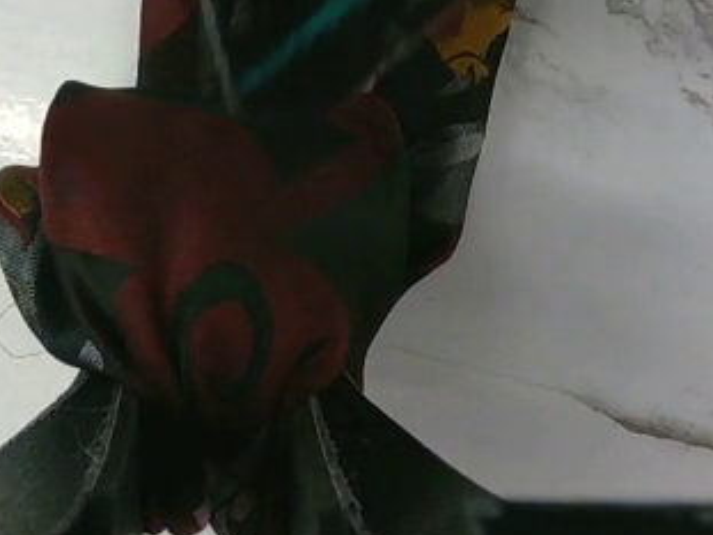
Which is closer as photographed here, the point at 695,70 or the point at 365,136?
the point at 365,136

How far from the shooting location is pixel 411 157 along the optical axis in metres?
0.15

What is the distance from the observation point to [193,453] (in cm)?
11.4

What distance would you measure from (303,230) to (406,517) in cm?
4.3

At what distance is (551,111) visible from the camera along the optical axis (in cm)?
16.5

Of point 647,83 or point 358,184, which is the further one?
point 647,83

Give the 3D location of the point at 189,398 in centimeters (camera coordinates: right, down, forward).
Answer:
(-2.0, 1.6, 10.8)

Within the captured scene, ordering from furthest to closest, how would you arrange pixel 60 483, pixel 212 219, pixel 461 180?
pixel 461 180
pixel 212 219
pixel 60 483

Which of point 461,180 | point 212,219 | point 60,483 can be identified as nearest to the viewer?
point 60,483

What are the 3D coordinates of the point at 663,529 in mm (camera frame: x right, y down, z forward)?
(11, 10, 36)

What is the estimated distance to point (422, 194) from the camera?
0.16 meters

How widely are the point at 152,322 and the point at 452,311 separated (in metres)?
0.08

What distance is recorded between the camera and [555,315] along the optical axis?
0.18 m

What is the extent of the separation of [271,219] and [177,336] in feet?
0.06

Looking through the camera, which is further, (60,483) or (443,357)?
(443,357)

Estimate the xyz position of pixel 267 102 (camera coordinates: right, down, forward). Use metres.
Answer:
(-0.010, -0.019, 0.102)

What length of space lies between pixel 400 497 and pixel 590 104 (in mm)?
103

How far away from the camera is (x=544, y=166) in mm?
168

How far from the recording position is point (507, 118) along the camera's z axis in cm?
16.5

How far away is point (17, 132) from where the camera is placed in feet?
0.54

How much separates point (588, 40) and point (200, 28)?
0.07 metres

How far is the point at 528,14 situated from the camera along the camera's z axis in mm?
160

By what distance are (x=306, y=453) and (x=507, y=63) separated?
0.289 ft
